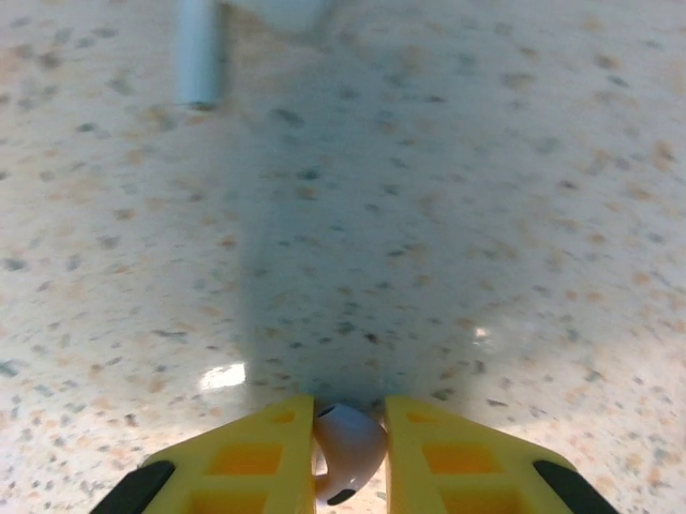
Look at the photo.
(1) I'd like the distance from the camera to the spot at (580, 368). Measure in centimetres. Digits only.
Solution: 8.8
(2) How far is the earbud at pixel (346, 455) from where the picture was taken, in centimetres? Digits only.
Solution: 8.4
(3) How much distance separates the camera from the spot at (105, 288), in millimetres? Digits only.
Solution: 86
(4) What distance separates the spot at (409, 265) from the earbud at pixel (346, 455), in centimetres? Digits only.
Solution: 4.1
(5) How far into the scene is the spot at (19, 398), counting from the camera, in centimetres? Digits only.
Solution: 9.6
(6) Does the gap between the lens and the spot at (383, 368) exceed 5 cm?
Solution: yes
